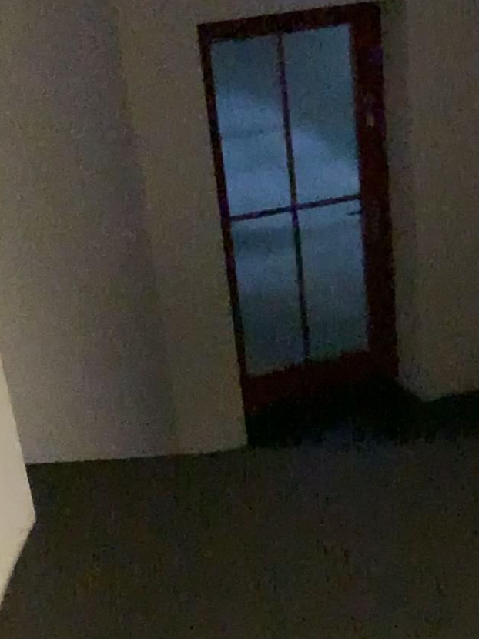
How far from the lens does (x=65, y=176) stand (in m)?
4.29

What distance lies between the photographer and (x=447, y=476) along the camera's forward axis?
9.26 ft

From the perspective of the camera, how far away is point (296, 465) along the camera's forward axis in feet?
9.77

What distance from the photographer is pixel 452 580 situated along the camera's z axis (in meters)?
2.45

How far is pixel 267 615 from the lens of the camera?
2414 mm

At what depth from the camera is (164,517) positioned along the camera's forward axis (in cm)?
286

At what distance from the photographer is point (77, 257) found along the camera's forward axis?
4432 mm
